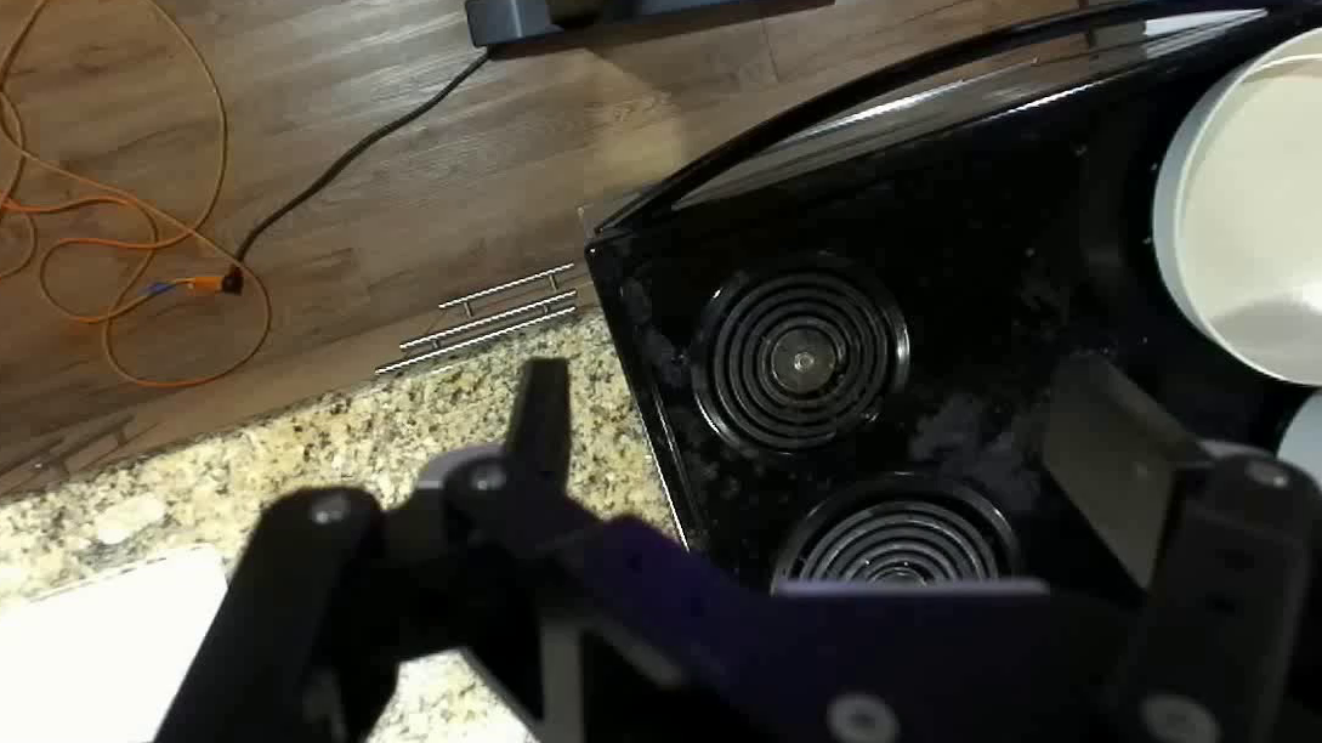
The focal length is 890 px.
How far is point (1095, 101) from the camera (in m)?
0.707
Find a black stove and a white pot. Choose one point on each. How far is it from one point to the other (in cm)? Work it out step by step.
Black stove: pixel (996, 270), depth ≈ 71.7 cm
White pot: pixel (1311, 203), depth ≈ 74.0 cm
Difference across the image ≈ 27.7 cm
Depth difference = 74.0 - 71.7 = 2.3 cm
Total distance = √(difference across the image² + depth difference²) = √(27.7² + 2.3²) = 27.8 cm
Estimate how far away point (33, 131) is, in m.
1.497
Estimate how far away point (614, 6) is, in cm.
148.8
